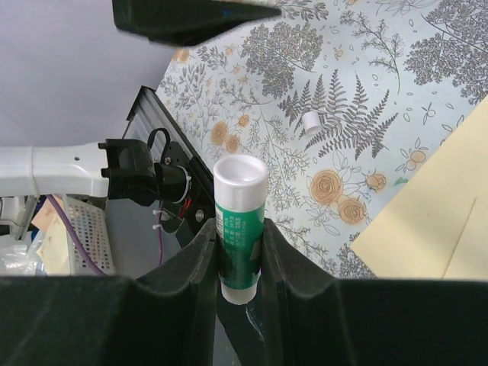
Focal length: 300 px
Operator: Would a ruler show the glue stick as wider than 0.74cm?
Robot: Yes
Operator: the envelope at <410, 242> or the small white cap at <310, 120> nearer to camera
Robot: The envelope
